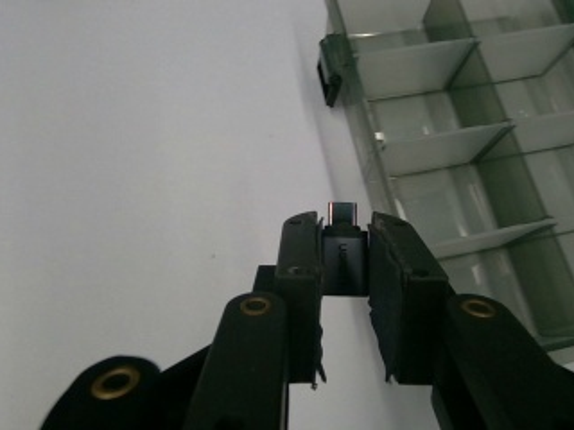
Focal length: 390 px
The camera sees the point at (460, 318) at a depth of 2.5 in.
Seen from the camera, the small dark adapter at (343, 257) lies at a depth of 3.6 in.
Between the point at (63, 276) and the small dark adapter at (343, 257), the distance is 6.5 in.
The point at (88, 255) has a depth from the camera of 7.9 in.
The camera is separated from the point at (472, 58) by 7.5 in.
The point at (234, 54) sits 9.3 in from the camera.
